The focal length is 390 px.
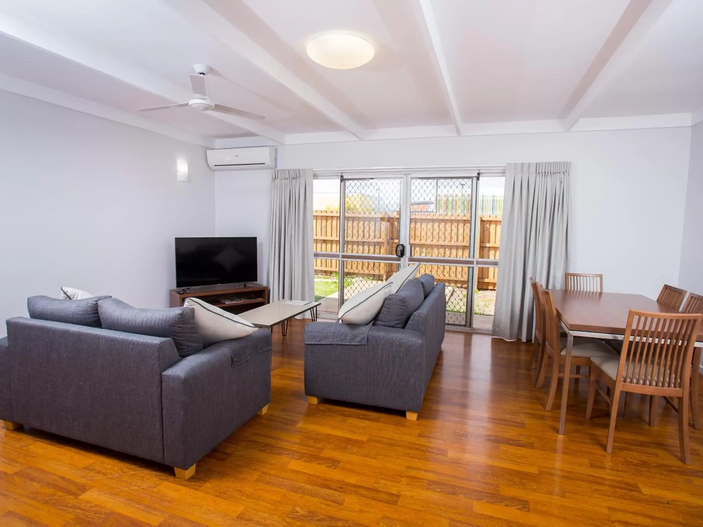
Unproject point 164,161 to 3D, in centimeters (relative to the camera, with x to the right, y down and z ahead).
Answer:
(-232, -126, 495)

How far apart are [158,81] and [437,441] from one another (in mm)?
3646

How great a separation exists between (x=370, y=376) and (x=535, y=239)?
285 centimetres

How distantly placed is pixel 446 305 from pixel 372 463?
3.15m

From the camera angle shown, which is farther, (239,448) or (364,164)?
(364,164)

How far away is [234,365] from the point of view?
234 centimetres

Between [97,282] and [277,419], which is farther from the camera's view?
[97,282]

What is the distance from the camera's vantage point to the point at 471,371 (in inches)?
143

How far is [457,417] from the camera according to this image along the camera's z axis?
2767mm

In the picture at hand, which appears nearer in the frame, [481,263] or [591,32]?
[591,32]

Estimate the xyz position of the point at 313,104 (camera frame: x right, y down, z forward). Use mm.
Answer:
(-349, -1476, 3669)

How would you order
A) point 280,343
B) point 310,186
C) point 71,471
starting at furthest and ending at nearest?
point 310,186 > point 280,343 > point 71,471

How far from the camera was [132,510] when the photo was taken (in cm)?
185

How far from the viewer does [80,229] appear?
13.1 ft

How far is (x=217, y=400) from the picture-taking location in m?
2.20

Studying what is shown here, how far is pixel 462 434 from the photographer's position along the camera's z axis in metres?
2.54

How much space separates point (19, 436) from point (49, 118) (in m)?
2.80

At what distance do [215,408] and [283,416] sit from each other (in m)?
0.70

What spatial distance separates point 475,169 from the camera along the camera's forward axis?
15.8ft

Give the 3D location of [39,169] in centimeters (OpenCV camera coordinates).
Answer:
(-281, -85, 363)

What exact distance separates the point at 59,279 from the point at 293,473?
317cm

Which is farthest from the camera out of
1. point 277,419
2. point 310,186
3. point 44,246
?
point 310,186

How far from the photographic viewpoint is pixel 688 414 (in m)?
2.23
